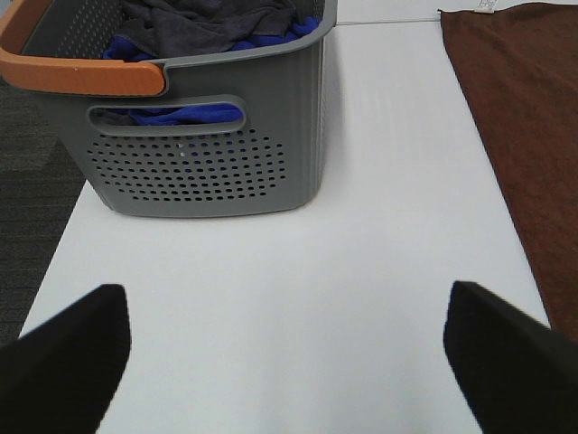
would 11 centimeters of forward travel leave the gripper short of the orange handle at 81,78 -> yes
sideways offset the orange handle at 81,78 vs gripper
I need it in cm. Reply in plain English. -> The left/right gap between the gripper fingers and the orange handle at 81,78 measures 13.8 centimeters left.
